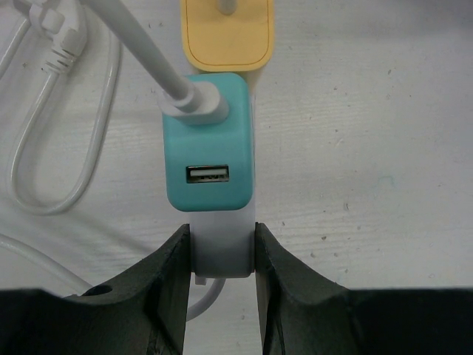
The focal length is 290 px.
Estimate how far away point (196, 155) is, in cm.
10.3
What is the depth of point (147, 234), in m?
0.20
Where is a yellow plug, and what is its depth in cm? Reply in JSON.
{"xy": [220, 42], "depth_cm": 11.3}
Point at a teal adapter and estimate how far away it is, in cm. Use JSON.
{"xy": [209, 158], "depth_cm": 10.3}
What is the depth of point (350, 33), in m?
0.21
